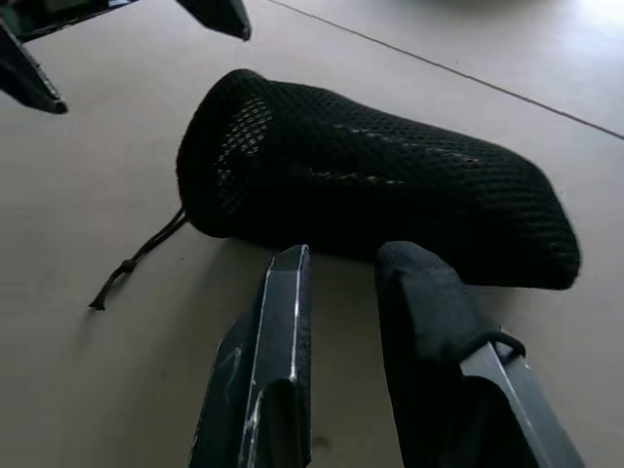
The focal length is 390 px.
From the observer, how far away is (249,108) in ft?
0.540

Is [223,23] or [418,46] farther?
[418,46]

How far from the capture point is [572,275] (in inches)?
5.34

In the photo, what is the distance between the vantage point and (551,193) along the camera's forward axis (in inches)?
5.81

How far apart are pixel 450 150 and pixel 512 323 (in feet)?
0.229

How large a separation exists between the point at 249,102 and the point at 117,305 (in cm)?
11.0

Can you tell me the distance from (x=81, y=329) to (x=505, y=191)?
0.609 feet

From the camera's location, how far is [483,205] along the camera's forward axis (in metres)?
0.139

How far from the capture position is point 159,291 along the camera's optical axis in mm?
179

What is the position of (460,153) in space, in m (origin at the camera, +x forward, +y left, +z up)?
(0.151, -0.059, 0.033)

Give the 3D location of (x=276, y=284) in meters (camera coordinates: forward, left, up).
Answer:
(0.071, 0.006, -0.009)

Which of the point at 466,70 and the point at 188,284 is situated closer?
the point at 188,284

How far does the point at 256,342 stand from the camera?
60 mm

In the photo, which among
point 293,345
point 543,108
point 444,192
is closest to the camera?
point 293,345

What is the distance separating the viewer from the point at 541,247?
13.5 cm

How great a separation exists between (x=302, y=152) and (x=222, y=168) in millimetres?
36

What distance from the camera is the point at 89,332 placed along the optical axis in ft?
0.551

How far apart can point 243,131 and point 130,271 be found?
0.090 m

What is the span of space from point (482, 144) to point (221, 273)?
4.98 inches

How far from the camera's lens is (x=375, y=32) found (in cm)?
32.2

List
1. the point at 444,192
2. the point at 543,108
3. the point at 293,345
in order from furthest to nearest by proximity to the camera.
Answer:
the point at 543,108 > the point at 444,192 > the point at 293,345

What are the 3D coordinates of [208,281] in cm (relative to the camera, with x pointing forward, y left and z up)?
(17.9, 4.7, -2.1)

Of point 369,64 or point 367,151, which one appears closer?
point 367,151
